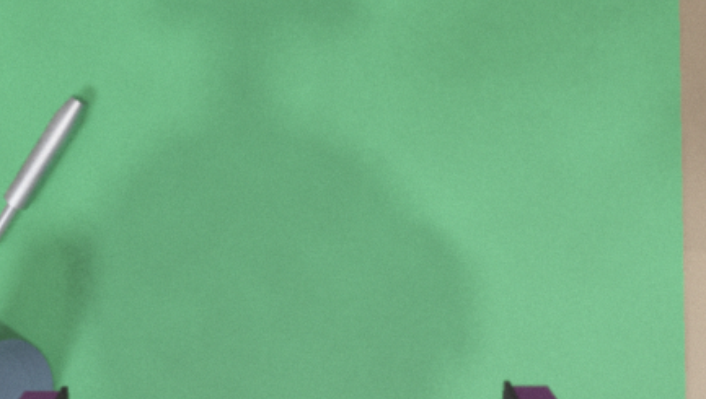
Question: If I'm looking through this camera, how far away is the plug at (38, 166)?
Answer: approximately 23.6 cm

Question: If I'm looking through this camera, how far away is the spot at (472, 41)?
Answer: approximately 20.8 cm

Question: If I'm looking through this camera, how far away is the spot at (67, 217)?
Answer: approximately 24.1 cm

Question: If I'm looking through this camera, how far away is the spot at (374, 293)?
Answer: approximately 21.4 cm

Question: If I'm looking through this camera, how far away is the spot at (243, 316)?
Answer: approximately 22.4 cm

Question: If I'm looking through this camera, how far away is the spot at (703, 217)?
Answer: approximately 19.3 cm

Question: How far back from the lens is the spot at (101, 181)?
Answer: approximately 23.8 cm

